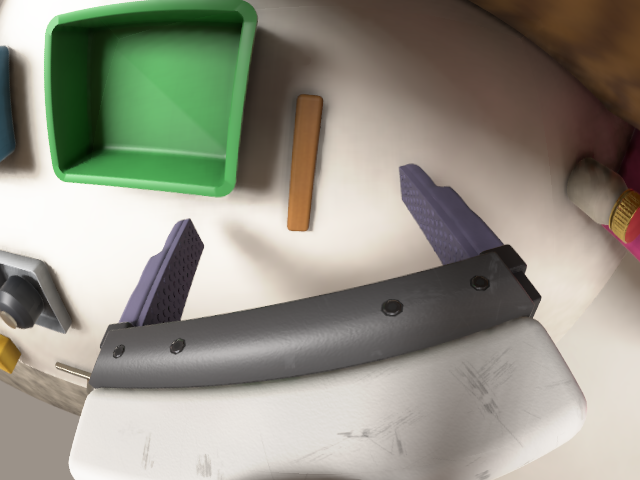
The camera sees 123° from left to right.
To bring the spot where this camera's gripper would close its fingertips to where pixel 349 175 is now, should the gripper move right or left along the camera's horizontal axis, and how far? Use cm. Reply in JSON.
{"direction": "right", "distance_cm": 3.0}

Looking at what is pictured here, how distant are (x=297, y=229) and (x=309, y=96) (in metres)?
0.081

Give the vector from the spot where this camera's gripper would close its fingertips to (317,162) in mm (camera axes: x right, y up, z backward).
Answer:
(11, 28, -17)

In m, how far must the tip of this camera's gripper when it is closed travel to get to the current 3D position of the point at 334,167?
0.038

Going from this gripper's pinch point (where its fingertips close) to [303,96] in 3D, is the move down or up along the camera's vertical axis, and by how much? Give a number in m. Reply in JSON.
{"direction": "up", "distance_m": 0.057}

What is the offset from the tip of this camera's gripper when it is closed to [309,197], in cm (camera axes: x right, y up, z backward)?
(0.7, 0.8, -2.3)

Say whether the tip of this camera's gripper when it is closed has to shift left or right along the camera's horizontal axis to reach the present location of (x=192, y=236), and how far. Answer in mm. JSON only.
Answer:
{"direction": "left", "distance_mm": 54}

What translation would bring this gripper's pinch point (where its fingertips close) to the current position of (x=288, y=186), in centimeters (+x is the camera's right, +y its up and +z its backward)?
(-0.6, 1.5, -2.4)

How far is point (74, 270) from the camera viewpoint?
0.198m

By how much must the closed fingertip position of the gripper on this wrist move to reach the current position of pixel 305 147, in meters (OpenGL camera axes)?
(0.005, 0.033, -0.005)

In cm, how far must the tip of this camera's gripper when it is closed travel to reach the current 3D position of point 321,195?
3.4

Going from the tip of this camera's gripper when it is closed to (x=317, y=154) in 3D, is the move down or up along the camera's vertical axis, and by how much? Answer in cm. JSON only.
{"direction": "up", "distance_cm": 3.2}

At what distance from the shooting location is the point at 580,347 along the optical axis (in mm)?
386

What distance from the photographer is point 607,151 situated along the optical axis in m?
0.168

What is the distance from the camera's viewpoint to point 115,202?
0.168 meters

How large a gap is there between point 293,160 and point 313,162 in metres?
0.011

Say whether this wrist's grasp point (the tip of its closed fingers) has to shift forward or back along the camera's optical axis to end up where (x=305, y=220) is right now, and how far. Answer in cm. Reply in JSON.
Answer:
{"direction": "forward", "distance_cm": 3.1}

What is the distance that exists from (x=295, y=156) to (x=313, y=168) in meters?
0.012

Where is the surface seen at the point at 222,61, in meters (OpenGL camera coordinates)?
(-0.050, 0.091, -0.127)

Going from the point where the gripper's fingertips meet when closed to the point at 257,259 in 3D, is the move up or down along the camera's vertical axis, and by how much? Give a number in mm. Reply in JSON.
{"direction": "down", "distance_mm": 31}
